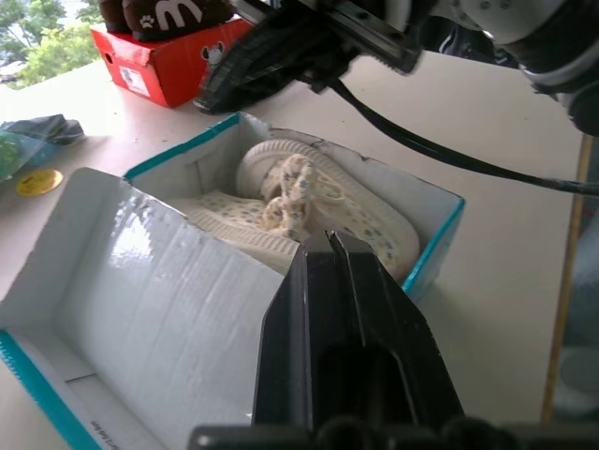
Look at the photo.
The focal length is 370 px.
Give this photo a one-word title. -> Shoebox
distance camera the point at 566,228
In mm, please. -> 345
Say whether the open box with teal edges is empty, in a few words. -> No, it isn't empty.
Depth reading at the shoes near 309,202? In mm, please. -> 260
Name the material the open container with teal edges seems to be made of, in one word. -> Cardboard
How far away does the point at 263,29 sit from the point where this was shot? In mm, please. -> 160
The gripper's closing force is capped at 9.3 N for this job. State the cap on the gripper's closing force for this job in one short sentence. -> The closing force is capped at 9.3 N.
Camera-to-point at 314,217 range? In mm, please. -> 262
